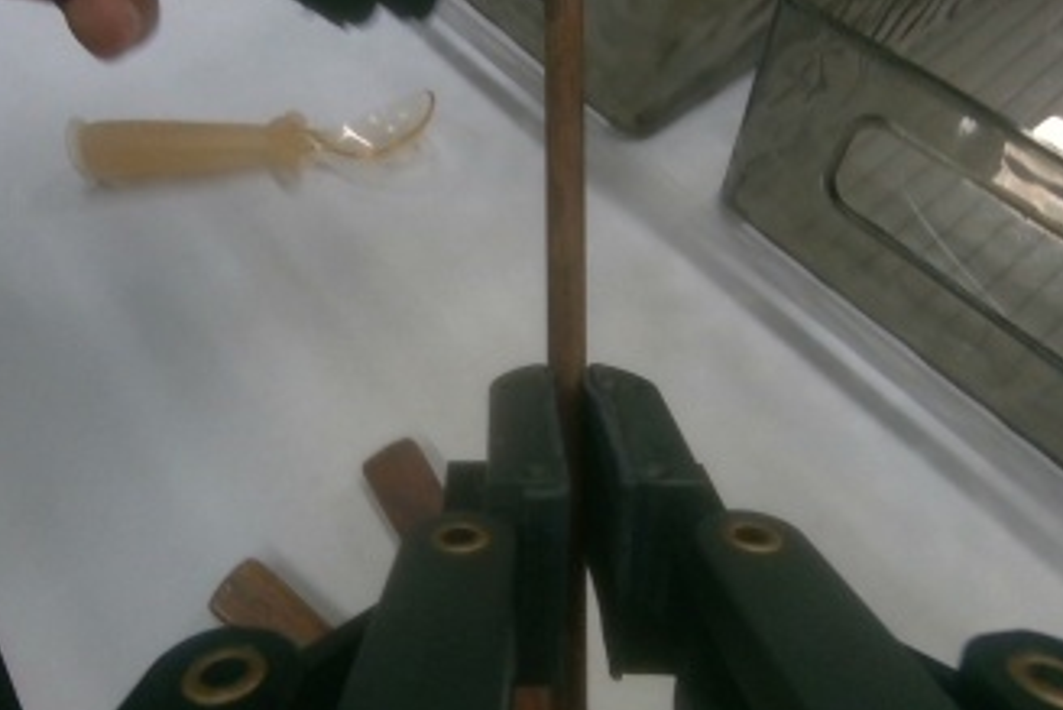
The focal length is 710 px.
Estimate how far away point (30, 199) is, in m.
0.250
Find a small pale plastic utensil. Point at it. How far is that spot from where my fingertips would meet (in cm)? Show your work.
Where the fingertips would meet: pixel (560, 414), depth: about 11.2 cm
Small pale plastic utensil: pixel (124, 150), depth: about 24.4 cm
Forward = object depth - fingertip depth = 24.4 - 11.2 = 13.2 cm
Right of the fingertips: about -14.1 cm
Down from the fingertips: about -8.4 cm
Straight-line distance = sqrt(forward^2 + right^2 + down^2) = sqrt(13.2^2 + (-14.1)^2 + (-8.4)^2) = 21.1 cm
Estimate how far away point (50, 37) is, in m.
0.291
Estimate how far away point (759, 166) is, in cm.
20.9
